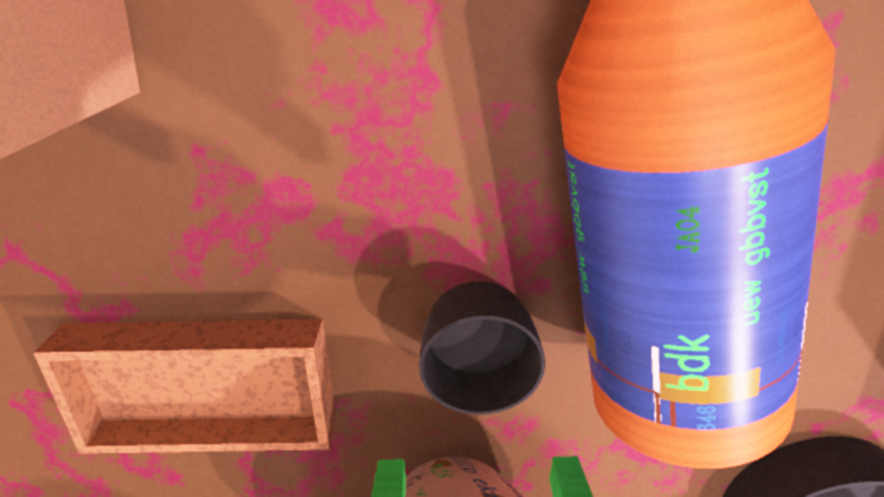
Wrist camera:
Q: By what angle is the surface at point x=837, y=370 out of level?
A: 0°
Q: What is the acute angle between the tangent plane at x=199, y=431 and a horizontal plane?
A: 90°
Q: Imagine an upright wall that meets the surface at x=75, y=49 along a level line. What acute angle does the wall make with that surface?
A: 0°
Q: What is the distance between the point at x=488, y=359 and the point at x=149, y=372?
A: 12.5 cm
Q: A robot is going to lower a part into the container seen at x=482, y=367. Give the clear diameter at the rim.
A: 3.8 cm
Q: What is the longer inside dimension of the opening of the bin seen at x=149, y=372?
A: 8.6 cm
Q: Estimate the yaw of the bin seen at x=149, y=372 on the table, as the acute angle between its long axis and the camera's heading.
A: 90°
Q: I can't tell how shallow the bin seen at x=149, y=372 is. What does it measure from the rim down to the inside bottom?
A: 1.3 cm
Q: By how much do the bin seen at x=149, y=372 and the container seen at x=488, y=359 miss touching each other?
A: 3.5 cm
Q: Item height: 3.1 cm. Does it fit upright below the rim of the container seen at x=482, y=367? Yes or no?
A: no
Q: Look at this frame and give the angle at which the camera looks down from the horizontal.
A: 62°
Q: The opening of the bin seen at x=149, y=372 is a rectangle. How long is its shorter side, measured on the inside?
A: 4.0 cm
